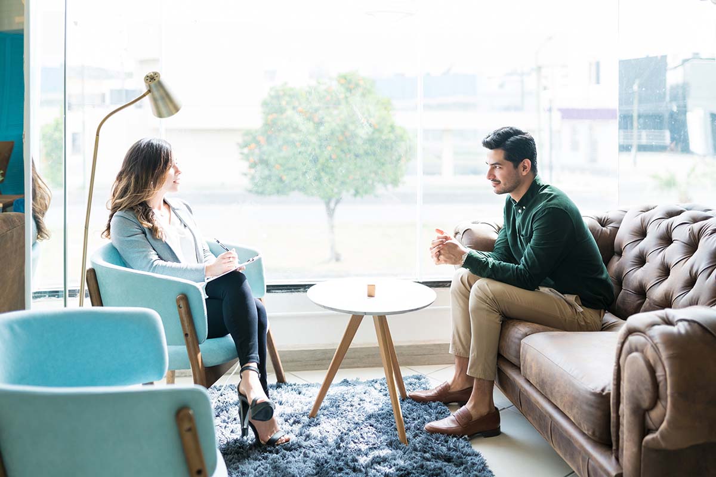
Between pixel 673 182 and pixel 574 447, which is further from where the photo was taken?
pixel 673 182

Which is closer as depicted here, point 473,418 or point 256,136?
point 473,418

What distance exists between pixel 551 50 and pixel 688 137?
94cm

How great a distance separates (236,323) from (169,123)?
1507mm

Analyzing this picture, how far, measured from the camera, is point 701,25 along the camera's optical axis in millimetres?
3617

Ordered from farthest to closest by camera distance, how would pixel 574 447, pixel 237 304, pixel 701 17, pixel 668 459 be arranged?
pixel 701 17 > pixel 237 304 > pixel 574 447 > pixel 668 459

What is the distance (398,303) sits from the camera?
2701 millimetres

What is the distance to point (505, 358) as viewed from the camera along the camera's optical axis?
9.28ft

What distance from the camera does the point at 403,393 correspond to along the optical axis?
3096 mm

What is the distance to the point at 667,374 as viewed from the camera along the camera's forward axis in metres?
1.71

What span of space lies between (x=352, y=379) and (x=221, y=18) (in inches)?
82.7

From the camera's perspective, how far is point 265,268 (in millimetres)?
3863

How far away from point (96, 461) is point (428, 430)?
1.68 metres

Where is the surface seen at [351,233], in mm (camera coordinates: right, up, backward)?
(-38, 31, -3973)

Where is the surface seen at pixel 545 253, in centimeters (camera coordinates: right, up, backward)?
(80, -6, -276)

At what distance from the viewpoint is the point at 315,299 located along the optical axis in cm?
273

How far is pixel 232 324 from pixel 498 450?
3.94ft

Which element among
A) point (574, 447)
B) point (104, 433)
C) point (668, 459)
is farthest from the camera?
point (574, 447)

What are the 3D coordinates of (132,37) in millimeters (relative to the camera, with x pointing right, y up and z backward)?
(-1207, 1073, -3461)

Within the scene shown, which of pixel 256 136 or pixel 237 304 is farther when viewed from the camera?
pixel 256 136

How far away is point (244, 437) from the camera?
2.69 m

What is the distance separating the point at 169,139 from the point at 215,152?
0.86 feet

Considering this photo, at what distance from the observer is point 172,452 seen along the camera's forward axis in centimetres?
136
